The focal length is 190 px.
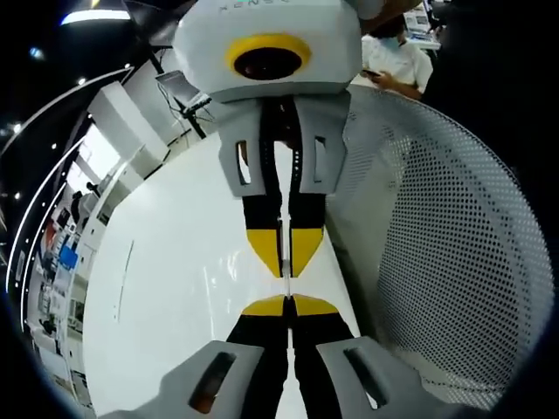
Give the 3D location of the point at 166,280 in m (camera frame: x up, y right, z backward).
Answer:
(-0.146, -0.243, -0.305)

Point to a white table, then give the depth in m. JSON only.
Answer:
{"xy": [166, 288], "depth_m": 0.292}

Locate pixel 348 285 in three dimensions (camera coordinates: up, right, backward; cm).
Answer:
(-9.6, 8.3, -21.3)

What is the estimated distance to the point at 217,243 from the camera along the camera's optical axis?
313 millimetres

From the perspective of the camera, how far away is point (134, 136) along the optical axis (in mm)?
2855

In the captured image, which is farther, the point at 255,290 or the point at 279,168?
the point at 279,168

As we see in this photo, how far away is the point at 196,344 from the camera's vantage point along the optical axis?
0.671ft

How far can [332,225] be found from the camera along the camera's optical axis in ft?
0.88

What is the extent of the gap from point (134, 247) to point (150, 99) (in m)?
4.88

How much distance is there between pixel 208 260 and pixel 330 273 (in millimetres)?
208

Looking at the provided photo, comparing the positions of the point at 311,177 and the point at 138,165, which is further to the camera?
the point at 138,165

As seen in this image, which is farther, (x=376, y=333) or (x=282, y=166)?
(x=282, y=166)

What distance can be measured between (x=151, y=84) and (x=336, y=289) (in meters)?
5.32

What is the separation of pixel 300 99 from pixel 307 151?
0.098ft

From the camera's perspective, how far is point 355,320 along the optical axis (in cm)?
16.6

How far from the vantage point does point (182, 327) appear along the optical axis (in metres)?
0.23

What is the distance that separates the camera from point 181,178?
556 mm

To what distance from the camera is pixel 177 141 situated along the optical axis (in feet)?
13.56
